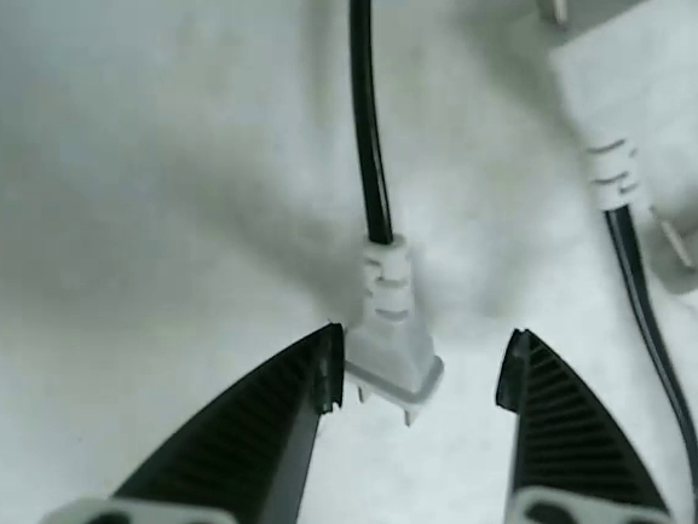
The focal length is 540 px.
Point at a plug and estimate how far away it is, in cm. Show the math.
Location: (392, 362)
Edges: (345, 347), (424, 323)
Size in pixels = √((424 − 345)² + (347 − 323)²) = 83 px
Physical size ≈ 2.0 cm
Distance = focal length × physical size / size in pixels = 540 × 2.0 / 83 = 13.0 cm
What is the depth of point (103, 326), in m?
0.131
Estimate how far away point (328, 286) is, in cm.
12.2
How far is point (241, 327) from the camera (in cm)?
12.9
